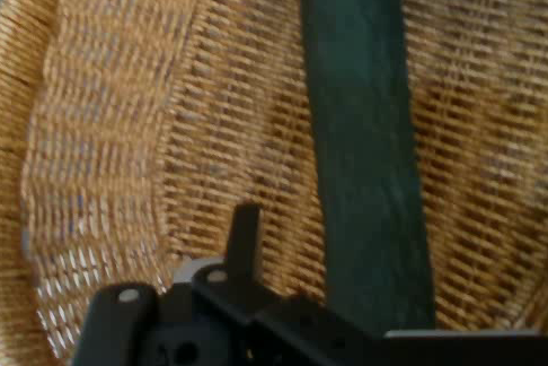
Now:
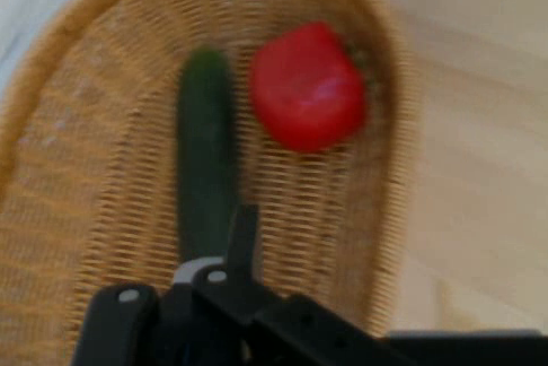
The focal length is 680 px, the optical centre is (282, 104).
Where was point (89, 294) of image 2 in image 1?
[190, 123]
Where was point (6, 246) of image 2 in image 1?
[74, 45]
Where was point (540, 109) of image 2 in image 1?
out of view
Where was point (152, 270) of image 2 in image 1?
[283, 106]
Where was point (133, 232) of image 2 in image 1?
[256, 45]
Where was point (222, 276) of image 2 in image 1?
on the gripper
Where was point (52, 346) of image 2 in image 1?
[138, 188]
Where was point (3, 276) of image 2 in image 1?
[71, 86]
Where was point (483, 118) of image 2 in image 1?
out of view
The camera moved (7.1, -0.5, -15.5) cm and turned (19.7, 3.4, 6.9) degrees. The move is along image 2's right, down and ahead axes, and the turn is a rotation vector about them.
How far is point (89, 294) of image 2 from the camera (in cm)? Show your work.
Same point in image 1: (190, 123)
Lens distortion: small
Without the rotation = (190, 123) rotated by (-19.7, -3.4, -6.9) degrees = (158, 385)
Disparity in y = 385 - 294 = 91 px
Pixels from centre = 385 - 104 = 281 px
Depth = (focal length * move down - pixels from centre * move ahead) / disparity = (680 * (-0.5) - 281 * (-15.5)) / 91 = (-340 - (-4355.5)) / 91 = 4015.5 / 91 = 44.1 cm
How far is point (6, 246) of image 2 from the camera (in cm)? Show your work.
Same point in image 1: (74, 45)
Lens distortion: small
Without the rotation = (74, 45) rotated by (-19.7, -3.4, -6.9) degrees = (29, 314)
Disparity in y = 314 - 246 = 68 px
Pixels from centre = 314 - 104 = 210 px
Depth = (focal length * move down - pixels from centre * move ahead) / disparity = (680 * (-0.5) - 210 * (-15.5)) / 68 = (-340 - (-3255)) / 68 = 2915 / 68 = 42.9 cm
